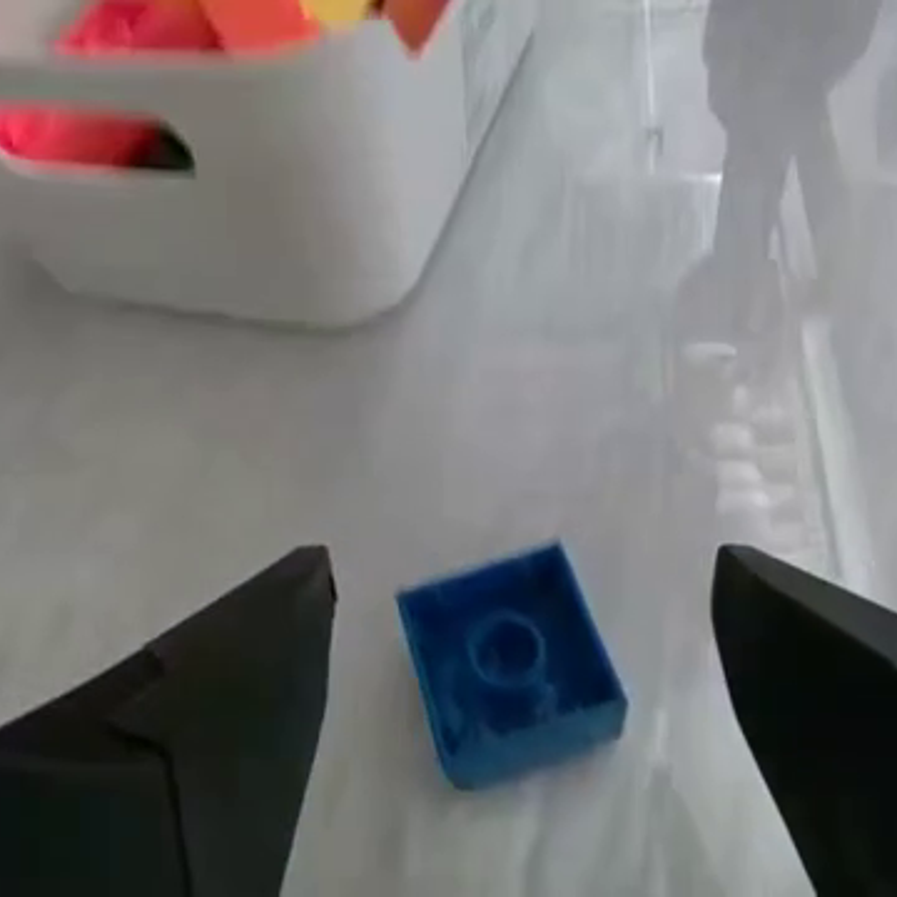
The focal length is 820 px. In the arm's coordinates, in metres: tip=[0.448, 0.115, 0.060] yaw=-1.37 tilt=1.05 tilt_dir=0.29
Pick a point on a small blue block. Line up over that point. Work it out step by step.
Small blue block: pixel (524, 698)
Going straight down, the gripper lands at: (534, 701)
Gap right in the image ≈ -0.002 m
Gap up in the image ≈ 0.000 m
Image right, in the arm's axes = (cos(yaw), sin(yaw)) = (cos(-1.37), sin(-1.37)) = (0.199, -0.980)
Image up, in the arm's axes = (-sin(yaw), cos(yaw)) = (0.980, 0.199)
Move = gap right · image right + gap up · image up = -0.002 · (0.199, -0.980) + 0.000 · (0.980, 0.199) = (0.000, 0.002) m
New position = tip + move = (0.448, 0.115) + (0.000, 0.002) = (0.448, 0.117) m
Distance to move = √(0.000² + 0.002²) = 0.002 m
Lined up before moving (within 0.02 m)? 0.002 < 0.02, so yes
